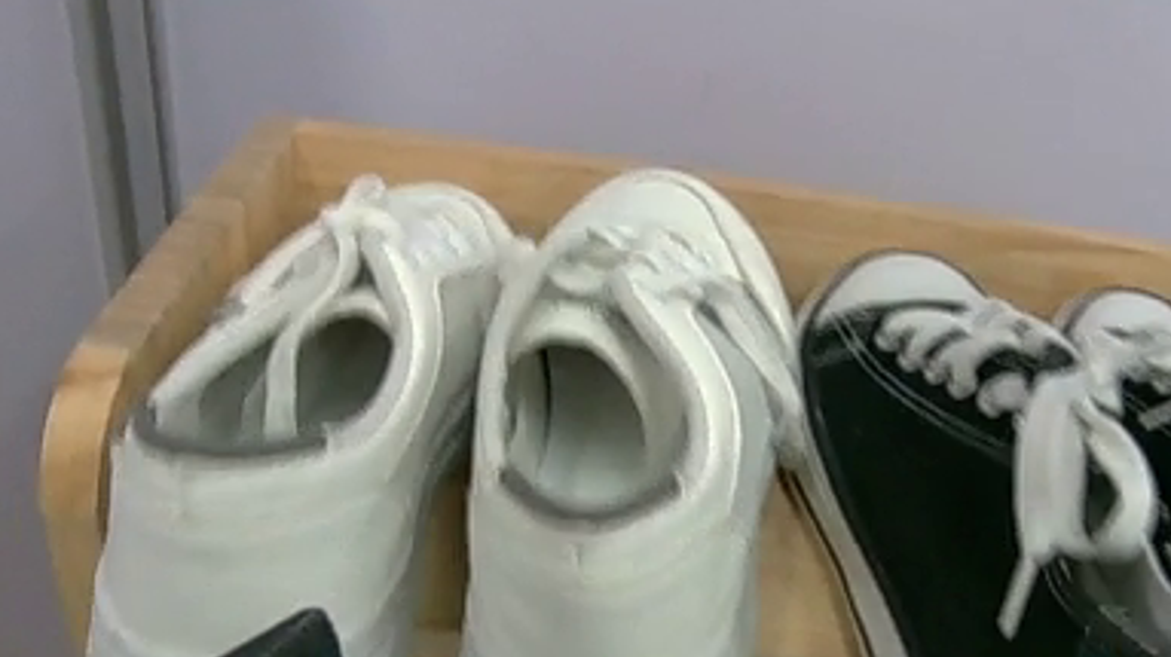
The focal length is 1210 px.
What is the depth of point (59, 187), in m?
0.532
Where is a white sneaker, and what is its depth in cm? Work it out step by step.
Location: (279, 466)
Edge pixels: (133, 421), (432, 486)
Size in pixels = sqrt((432 - 133)^2 + (486 - 421)^2) = 306 px
Actual size: about 6.2 cm
Distance from the camera = focal length * actual size / size in pixels = 1210 * 6.2 / 306 = 24.5 cm
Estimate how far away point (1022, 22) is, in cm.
53.0
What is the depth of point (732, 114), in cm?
55.9
